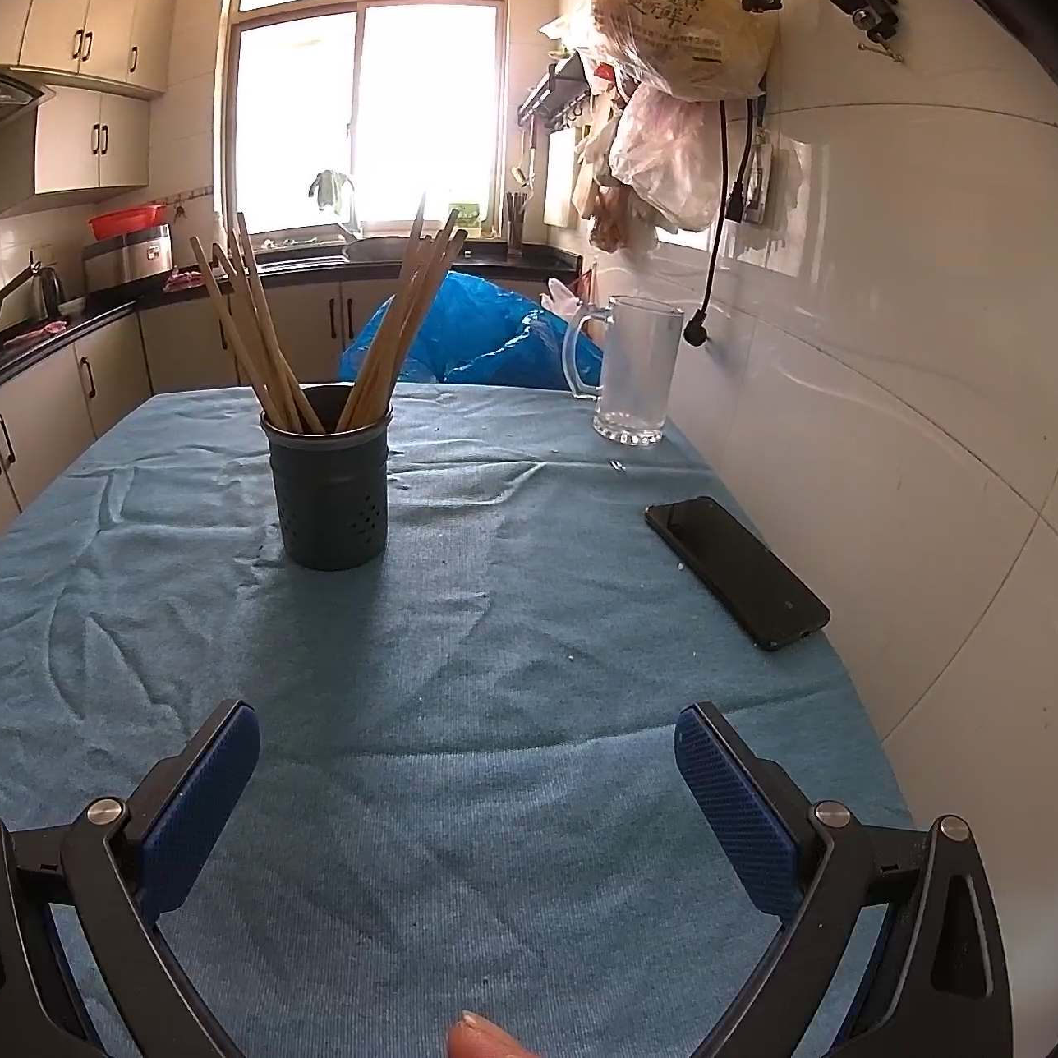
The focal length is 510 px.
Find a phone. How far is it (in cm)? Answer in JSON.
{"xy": [761, 592], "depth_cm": 31.4}
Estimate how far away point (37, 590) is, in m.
0.284
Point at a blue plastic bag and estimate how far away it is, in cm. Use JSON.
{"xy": [482, 333], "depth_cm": 83.8}
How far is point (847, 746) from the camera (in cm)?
22.0
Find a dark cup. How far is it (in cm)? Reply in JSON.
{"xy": [332, 499], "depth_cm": 29.2}
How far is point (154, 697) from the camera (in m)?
0.233
